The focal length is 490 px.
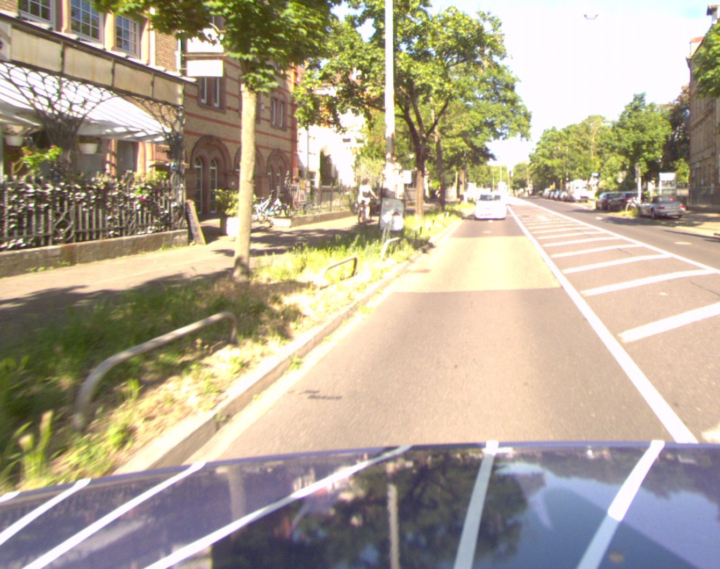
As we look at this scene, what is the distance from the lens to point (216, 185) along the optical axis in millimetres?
25389

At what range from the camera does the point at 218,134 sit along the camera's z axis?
2440 cm

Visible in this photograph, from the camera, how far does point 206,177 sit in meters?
23.9

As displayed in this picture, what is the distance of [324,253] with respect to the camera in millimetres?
10307

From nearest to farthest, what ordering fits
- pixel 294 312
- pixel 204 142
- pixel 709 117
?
pixel 294 312, pixel 204 142, pixel 709 117

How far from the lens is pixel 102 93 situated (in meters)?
9.78

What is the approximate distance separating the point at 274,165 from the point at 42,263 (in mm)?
22277

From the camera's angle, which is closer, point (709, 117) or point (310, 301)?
point (310, 301)

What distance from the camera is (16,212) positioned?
870cm

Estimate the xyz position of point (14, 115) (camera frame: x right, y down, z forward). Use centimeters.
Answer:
(-496, -263, 870)

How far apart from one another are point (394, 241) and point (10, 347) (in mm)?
8557

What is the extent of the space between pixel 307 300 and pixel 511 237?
11066 mm

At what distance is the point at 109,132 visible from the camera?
10.2 meters

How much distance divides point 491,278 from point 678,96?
74865 millimetres

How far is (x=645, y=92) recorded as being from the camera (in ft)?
80.9

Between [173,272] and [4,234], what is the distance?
2.18 m

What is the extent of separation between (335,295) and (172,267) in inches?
168

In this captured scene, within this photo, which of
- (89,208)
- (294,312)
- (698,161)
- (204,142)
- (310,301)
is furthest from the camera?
(698,161)

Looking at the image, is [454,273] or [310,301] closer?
[310,301]

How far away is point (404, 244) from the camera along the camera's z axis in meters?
12.0

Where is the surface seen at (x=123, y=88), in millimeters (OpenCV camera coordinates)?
(-4234, -3726, 10200)

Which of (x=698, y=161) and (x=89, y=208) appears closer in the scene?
(x=89, y=208)

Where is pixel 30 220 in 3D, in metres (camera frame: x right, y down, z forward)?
(-4.73, -1.09, 8.97)
